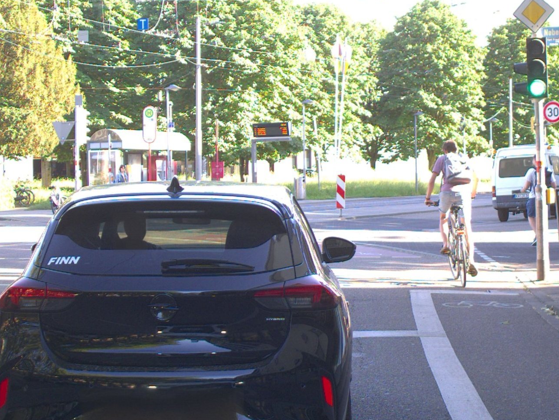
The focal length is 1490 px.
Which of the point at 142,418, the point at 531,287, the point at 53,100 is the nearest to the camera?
the point at 142,418

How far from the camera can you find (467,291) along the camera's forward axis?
18566 millimetres

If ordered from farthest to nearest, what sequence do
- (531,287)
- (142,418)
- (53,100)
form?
(53,100) > (531,287) > (142,418)

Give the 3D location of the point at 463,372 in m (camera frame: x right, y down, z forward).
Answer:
(1.38, 1.21, 11.18)

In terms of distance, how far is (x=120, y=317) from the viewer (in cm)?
653

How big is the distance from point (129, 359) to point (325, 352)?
87 cm

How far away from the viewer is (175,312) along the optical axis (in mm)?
6466

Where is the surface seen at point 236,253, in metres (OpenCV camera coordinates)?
(-0.20, 0.20, 6.85)

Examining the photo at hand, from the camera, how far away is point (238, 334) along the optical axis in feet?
21.0

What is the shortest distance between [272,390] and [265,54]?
6880cm

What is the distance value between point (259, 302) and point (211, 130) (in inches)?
2330

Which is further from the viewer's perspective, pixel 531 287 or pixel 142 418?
pixel 531 287

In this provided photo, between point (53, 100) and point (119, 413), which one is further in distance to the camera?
point (53, 100)

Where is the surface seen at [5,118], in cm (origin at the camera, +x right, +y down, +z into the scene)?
(-1141, -378, 6177)

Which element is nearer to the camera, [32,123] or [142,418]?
[142,418]

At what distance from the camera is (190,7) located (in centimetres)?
7337

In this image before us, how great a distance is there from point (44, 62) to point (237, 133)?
16089mm

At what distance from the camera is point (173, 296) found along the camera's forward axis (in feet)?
21.2

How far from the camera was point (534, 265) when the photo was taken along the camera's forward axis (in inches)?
933

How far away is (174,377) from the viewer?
643 centimetres

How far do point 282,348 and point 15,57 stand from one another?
2360 inches

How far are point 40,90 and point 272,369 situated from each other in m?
56.7

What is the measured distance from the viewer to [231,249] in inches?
260
